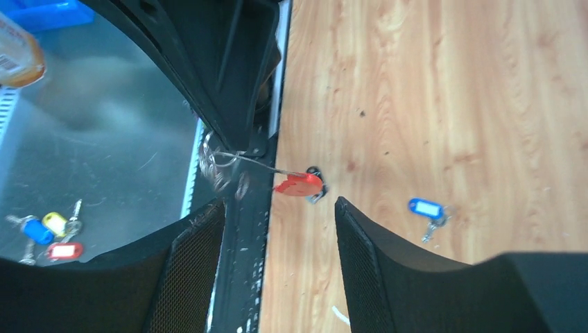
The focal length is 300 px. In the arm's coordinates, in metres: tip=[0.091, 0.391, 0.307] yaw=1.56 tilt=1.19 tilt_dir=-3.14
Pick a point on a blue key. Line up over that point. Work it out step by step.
Blue key: pixel (423, 207)
Spot straight below the gripper: (295, 243)
Gap right in the picture ≈ 0.181 m
Gap up in the picture ≈ 0.048 m
Picture right, in the arm's axes = (cos(yaw), sin(yaw)) = (cos(1.56), sin(1.56)) = (0.011, 1.000)
Picture up, in the arm's axes = (-sin(yaw), cos(yaw)) = (-1.000, 0.011)
Move = gap right · picture right + gap up · picture up = 0.181 · (0.011, 1.000) + 0.048 · (-1.000, 0.011) = (-0.046, 0.182) m
New position = tip + move = (0.091, 0.391) + (-0.046, 0.182) = (0.045, 0.573) m
Distance to move = √((-0.046)² + 0.182²) = 0.188 m
Lined up before the move (within 0.02 m)? 0.188 ≥ 0.02, so no
